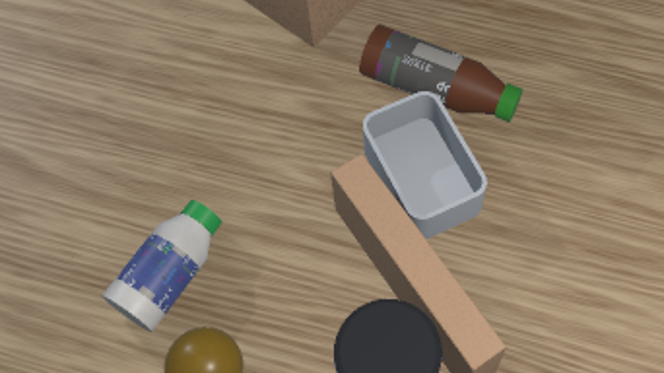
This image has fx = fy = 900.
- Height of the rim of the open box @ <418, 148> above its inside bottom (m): 0.04 m
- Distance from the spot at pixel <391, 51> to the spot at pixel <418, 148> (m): 0.08 m
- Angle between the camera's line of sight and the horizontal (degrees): 65 deg
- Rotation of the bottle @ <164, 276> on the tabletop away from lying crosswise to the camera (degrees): 57 deg
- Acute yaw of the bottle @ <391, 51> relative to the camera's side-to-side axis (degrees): 26 deg
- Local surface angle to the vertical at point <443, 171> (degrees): 90 deg
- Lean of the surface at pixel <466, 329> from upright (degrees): 90 deg
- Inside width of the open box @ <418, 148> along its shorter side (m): 0.06 m
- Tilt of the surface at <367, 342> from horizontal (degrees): 0 deg
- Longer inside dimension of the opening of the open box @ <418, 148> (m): 0.09 m
